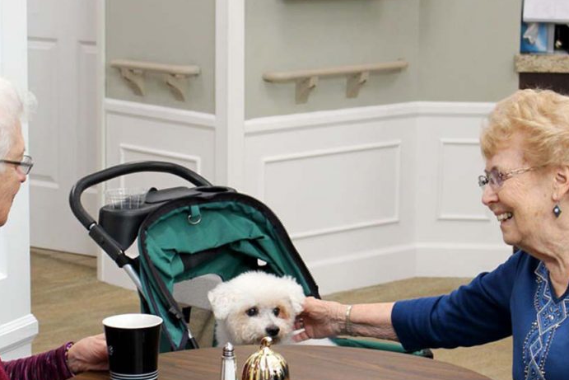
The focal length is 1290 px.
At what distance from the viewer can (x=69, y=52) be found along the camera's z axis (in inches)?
236

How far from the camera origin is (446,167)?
230 inches

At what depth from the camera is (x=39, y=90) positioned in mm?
6113

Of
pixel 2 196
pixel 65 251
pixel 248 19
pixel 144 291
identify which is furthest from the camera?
pixel 65 251

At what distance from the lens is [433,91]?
231 inches

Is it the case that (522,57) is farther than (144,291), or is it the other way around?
(522,57)

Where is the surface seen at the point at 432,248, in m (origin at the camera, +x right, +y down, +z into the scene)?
(0.68, 0.27, 5.92)

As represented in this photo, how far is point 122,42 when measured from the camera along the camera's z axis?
18.2 ft

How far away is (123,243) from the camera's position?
297cm

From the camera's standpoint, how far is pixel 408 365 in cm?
239

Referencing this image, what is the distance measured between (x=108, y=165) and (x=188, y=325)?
8.57ft

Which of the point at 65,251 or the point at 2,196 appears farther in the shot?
the point at 65,251

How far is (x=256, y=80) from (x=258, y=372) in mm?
3157

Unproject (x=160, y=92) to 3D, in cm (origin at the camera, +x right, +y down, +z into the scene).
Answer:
(-52, -41, 543)

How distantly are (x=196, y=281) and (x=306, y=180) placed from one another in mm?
2328

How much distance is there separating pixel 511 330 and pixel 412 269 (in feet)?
11.3

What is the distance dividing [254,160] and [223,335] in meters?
2.18

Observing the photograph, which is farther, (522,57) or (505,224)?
(522,57)

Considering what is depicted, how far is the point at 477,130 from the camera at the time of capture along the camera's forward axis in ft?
19.2

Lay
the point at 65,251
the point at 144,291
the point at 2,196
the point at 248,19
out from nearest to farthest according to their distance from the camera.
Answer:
the point at 2,196 < the point at 144,291 < the point at 248,19 < the point at 65,251

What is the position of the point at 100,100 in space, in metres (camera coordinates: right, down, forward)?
(-0.81, -0.39, 5.68)

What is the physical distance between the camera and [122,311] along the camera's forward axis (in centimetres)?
517

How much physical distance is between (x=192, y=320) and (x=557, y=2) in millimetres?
3054
